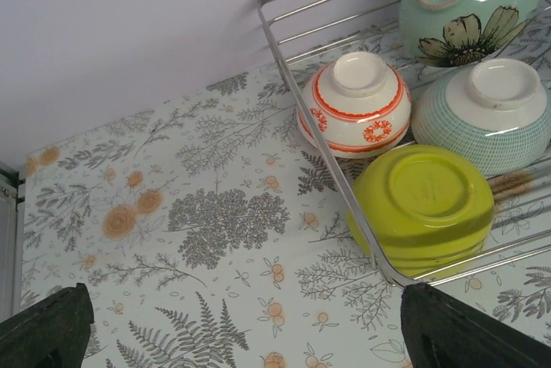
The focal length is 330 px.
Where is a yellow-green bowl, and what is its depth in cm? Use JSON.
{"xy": [422, 191], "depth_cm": 24.8}
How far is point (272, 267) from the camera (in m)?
0.319
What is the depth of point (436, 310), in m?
0.076
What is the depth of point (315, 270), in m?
0.310
